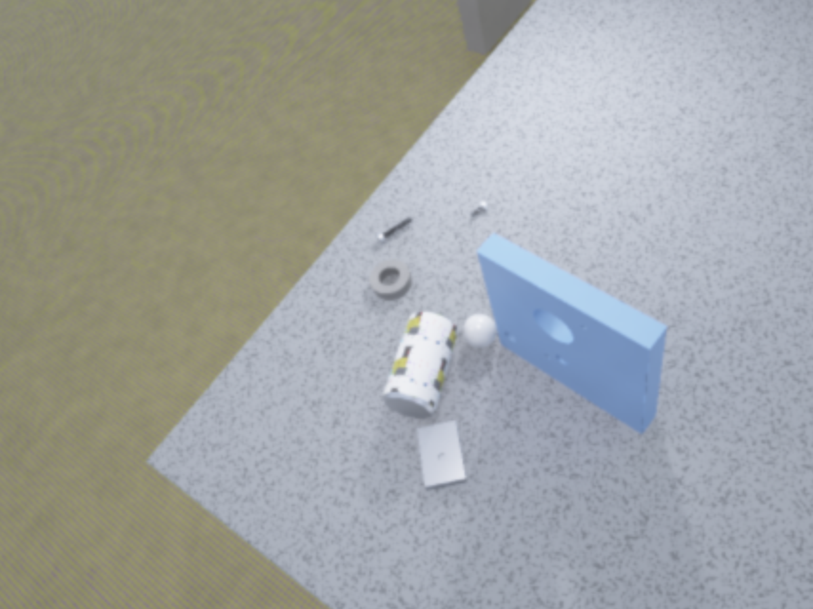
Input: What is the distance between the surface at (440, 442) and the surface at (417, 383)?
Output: 3.0 inches
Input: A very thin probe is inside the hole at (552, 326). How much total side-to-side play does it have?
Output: 2.1 inches
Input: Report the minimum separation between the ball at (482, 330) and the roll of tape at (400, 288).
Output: 4.5 inches
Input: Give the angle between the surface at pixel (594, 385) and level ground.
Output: 90°
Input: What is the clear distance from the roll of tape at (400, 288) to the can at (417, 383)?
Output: 2.6 inches
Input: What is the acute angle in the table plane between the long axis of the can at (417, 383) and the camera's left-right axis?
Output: 73°
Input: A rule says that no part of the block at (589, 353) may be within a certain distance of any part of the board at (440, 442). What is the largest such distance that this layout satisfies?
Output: 4.6 inches
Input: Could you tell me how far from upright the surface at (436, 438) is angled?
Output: 90°
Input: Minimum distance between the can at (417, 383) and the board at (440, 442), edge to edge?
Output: 0.4 inches
